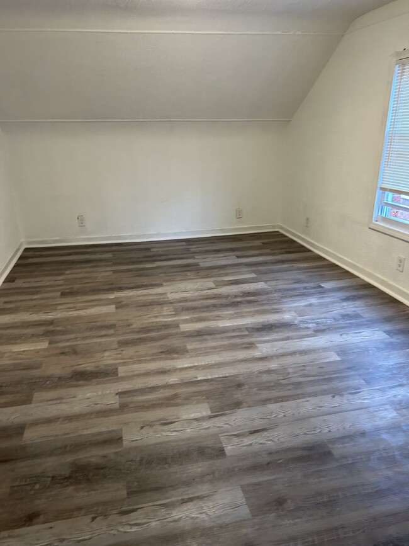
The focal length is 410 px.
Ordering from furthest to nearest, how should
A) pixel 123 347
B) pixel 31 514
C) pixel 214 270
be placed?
pixel 214 270 → pixel 123 347 → pixel 31 514

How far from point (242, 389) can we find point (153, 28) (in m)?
2.90

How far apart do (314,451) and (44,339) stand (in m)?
1.80

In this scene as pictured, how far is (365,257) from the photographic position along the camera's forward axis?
140 inches

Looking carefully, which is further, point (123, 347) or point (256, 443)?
point (123, 347)

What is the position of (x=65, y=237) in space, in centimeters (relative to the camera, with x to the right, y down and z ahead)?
(-157, -40, 459)

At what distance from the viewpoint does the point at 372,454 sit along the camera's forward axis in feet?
5.69

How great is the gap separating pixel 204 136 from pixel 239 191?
77 cm

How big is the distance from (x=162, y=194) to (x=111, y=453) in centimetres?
336

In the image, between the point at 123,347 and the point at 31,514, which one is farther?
the point at 123,347

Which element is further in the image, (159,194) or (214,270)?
(159,194)

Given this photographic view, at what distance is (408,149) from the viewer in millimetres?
2965

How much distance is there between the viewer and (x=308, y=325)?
2.81 meters

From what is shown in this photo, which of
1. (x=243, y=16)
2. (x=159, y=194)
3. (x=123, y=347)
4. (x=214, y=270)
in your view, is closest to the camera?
(x=123, y=347)

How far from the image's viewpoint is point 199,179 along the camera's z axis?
15.5ft

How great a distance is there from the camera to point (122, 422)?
192cm

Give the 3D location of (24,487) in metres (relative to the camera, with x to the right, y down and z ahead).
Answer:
(-0.70, 0.83, 1.59)

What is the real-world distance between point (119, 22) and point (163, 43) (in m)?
0.42

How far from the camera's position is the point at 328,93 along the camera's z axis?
12.9 ft

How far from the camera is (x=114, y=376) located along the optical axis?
7.47ft

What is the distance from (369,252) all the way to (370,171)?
0.67 meters

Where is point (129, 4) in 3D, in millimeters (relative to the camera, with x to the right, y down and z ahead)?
(-537, -1916, 2906)

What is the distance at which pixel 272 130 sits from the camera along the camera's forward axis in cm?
476
